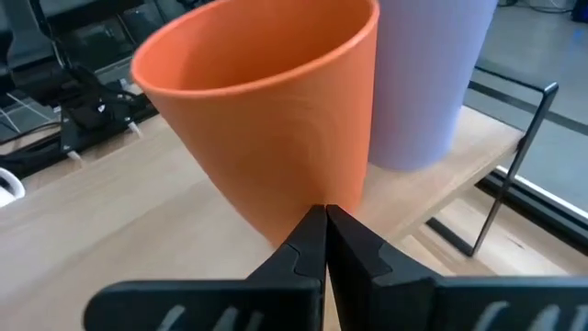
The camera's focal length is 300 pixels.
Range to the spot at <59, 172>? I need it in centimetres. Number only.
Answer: 49.5
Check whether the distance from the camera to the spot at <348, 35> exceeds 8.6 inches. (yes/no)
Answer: no
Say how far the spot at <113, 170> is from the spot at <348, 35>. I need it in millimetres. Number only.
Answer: 208
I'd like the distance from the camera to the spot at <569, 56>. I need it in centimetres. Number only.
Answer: 183.5
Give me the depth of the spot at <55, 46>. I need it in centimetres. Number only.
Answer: 44.3
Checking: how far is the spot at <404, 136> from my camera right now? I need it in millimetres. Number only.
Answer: 155
